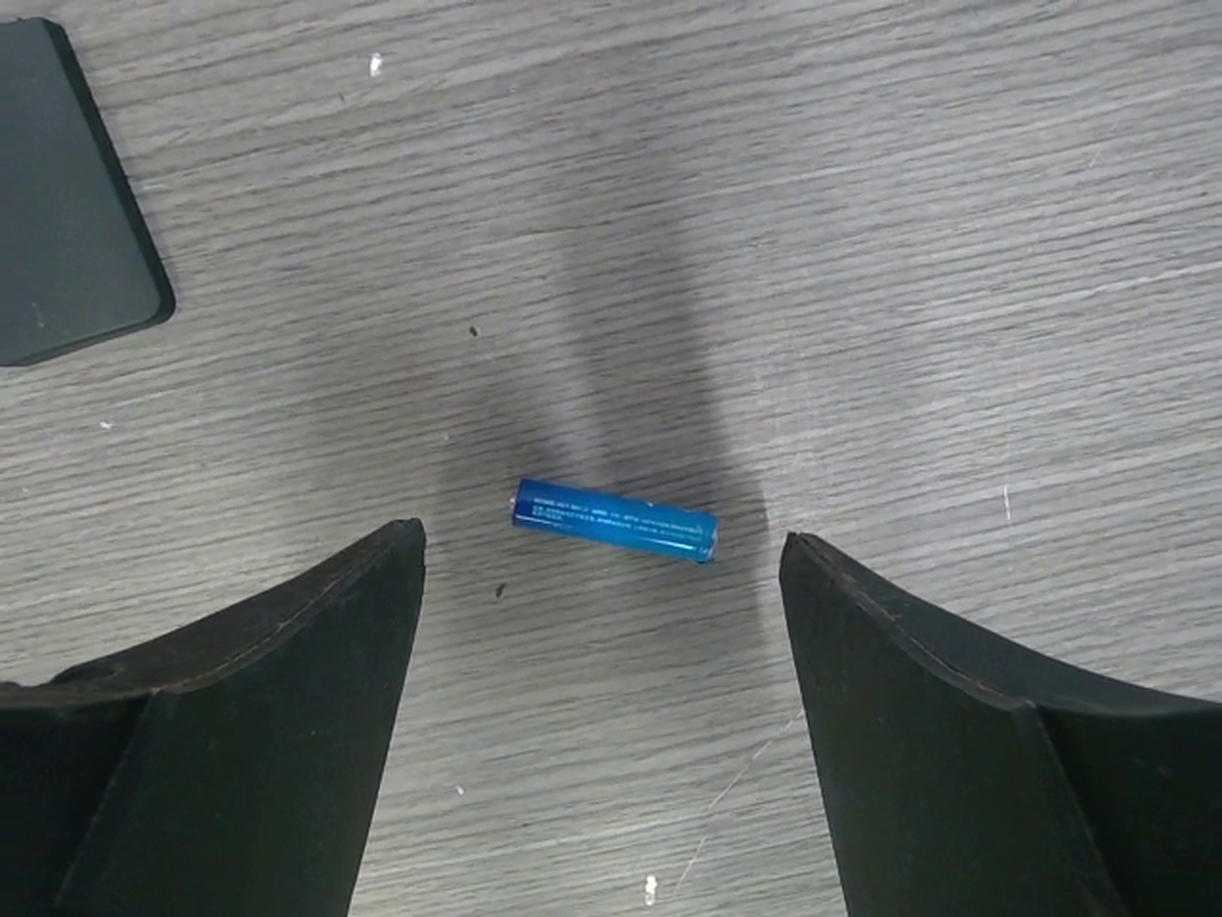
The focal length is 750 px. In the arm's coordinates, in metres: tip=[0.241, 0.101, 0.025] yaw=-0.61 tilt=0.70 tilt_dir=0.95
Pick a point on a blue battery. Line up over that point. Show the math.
Blue battery: pixel (613, 520)
Spot straight below the gripper: (600, 543)
Offset right in the image ≈ 0.003 m
Offset up in the image ≈ 0.005 m
Image right, in the arm's axes = (cos(yaw), sin(yaw)) = (cos(-0.61), sin(-0.61)) = (0.820, -0.573)
Image up, in the arm's axes = (-sin(yaw), cos(yaw)) = (0.573, 0.820)
Move = offset right × image right + offset up × image up = 0.003 × (0.820, -0.573) + 0.005 × (0.573, 0.820) = (0.005, 0.002) m
Target = tip + move = (0.241, 0.101) + (0.005, 0.002) = (0.246, 0.103) m
Distance to move = √(0.005² + 0.002²) = 0.005 m
Already lined up (within 0.02 m)? 0.005 < 0.02, so yes
